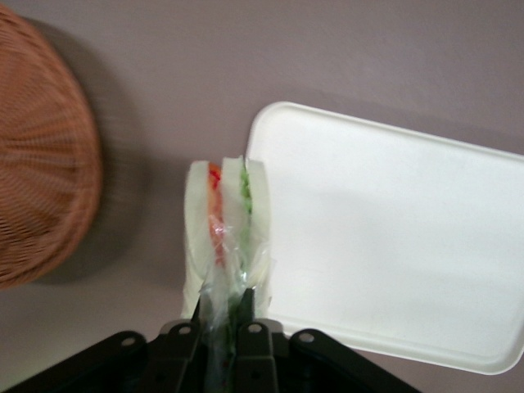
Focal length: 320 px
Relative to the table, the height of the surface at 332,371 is 27cm.
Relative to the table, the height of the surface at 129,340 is 27cm.
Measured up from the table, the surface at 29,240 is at 2cm.
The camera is 35cm above the table.
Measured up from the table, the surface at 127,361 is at 27cm.
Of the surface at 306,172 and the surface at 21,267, the surface at 306,172 is lower.
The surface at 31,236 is 2cm above the table.
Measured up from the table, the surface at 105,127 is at 0cm.
